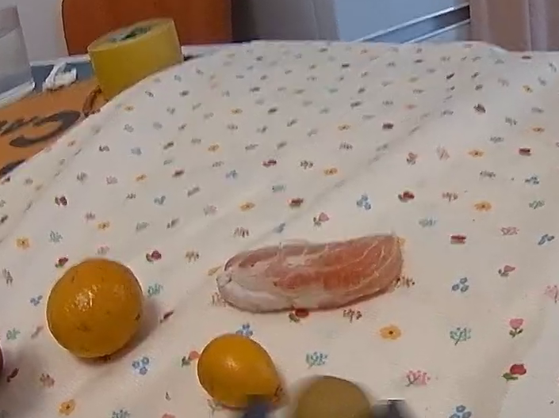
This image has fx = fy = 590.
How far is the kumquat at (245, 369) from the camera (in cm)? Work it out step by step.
Physical size ~ 2.6 cm
Edge pixels: (198, 377), (275, 365)
Size in the image = sqrt((275 - 198)**2 + (377 - 365)**2) = 78 px
Depth = focal length * physical size / size in the image = 590 * 2.6 / 78 = 19.7 cm
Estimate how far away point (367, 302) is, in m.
0.23
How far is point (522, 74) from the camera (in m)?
0.35
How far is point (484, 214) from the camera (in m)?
0.26
